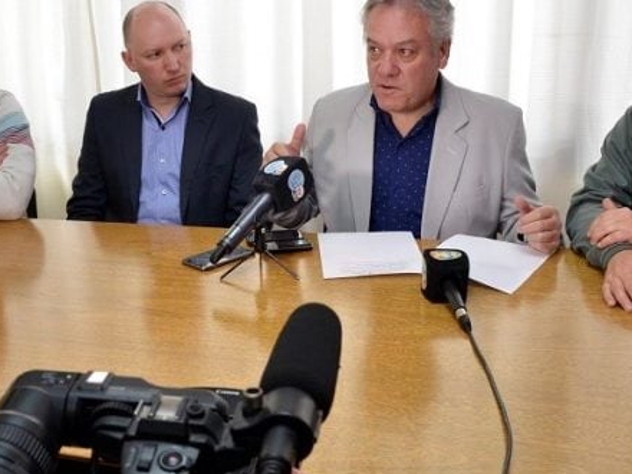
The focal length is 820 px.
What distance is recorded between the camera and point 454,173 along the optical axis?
2.25m

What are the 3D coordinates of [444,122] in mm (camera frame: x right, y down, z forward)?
(347, -311, 2279)

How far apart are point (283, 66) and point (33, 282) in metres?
1.51

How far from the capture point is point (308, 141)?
7.95 ft

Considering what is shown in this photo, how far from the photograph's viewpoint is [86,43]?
314 cm

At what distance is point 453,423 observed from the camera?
1219 mm

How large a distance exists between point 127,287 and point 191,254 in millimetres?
240

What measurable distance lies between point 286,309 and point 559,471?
25.9 inches

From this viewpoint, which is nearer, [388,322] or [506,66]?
[388,322]

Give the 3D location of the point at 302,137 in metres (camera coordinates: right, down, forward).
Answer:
(-0.04, -0.27, 2.20)

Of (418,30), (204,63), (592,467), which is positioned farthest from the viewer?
(204,63)

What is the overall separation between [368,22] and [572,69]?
0.90m

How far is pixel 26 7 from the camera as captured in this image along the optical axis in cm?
316

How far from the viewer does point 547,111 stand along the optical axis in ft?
9.36

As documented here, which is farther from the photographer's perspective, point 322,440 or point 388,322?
point 388,322

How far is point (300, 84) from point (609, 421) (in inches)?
80.9

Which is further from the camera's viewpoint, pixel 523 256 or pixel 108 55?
pixel 108 55

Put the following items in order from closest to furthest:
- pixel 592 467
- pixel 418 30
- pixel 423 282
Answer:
pixel 592 467
pixel 423 282
pixel 418 30

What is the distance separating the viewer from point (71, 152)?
3.28 meters

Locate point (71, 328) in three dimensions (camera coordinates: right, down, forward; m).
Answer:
(-0.47, 0.17, 1.53)

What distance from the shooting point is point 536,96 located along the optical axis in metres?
2.84

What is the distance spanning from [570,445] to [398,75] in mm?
1279

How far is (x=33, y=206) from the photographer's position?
8.34ft
